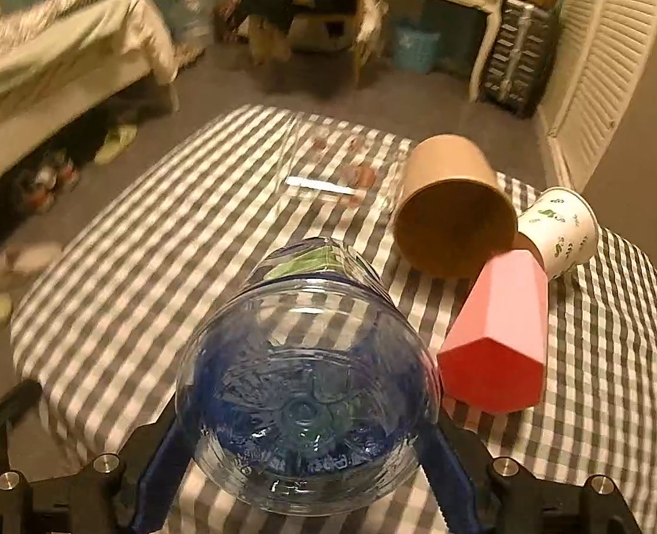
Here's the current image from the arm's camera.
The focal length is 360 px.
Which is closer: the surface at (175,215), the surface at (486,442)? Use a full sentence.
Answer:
Between the surface at (175,215) and the surface at (486,442), the lens is nearest to the surface at (486,442).
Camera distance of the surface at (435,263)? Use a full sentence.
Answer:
Along the camera's viewing axis, the surface at (435,263) is 26.5cm out.
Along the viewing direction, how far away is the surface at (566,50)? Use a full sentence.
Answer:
Measured from the camera, the surface at (566,50) is 138.2cm away.
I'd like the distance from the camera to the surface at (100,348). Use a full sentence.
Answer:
From the look of it, the surface at (100,348) is 20.0cm from the camera.
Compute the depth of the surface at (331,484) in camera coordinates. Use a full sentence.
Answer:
Seen from the camera, the surface at (331,484) lies at a depth of 8.6cm.
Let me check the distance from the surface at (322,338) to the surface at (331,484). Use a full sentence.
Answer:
As the crow flies, the surface at (322,338) to the surface at (331,484) is 4.1cm.
